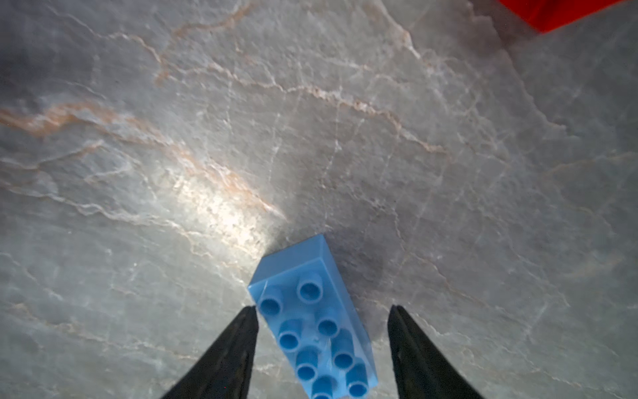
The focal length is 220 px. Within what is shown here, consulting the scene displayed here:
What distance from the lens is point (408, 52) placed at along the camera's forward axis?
0.080 meters

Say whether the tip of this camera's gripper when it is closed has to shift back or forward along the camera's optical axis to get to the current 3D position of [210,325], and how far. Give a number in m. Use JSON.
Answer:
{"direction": "forward", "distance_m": 0.018}

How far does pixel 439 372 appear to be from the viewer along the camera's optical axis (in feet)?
0.209

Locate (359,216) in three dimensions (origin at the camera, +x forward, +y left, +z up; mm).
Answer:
(97, -17, -9)

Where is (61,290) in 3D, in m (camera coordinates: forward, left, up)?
(0.109, 0.127, -0.044)

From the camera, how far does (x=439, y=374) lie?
6.4 centimetres

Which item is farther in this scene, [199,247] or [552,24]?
[199,247]

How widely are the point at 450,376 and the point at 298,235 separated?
0.067m

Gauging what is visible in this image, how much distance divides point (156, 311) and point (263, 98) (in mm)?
110

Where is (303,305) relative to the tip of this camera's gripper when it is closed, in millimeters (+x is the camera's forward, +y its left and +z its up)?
(-9, 7, 11)

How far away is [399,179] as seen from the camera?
92mm

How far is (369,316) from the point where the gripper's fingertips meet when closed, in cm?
2.9

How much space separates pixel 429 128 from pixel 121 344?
17.9cm

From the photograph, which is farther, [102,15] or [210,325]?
[210,325]

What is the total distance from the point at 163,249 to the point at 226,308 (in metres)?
0.039

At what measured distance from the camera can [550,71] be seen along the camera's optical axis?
0.081 meters

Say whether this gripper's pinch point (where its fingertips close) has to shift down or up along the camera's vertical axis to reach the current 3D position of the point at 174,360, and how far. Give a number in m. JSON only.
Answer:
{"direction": "down", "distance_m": 0.033}

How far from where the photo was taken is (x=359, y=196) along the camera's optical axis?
0.095 meters

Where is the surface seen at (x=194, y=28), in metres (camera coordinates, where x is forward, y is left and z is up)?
(0.079, 0.045, 0.055)

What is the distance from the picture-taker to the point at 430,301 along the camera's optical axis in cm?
10.8

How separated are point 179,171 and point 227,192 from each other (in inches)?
0.82

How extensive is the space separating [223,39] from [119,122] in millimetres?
52

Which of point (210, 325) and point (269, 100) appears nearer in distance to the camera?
point (269, 100)

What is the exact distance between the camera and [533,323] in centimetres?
11.0

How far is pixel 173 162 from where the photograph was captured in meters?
0.092
